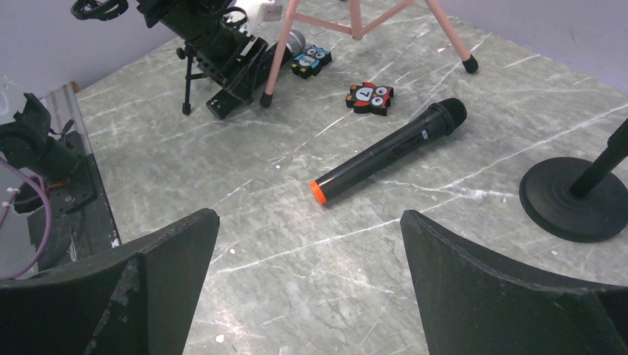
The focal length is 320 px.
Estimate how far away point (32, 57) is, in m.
0.68
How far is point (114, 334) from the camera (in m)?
0.08
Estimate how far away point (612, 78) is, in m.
0.46
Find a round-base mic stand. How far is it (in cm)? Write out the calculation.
Location: (572, 192)
Endpoints: (572, 158), (612, 236)
Size in the image = √((612 − 572)² + (236 − 158)²) = 88 px
Physical size ≈ 10.1 cm
Depth = focal length × physical size ÷ size in the image = 320 × 10.1 ÷ 88 = 36.7 cm
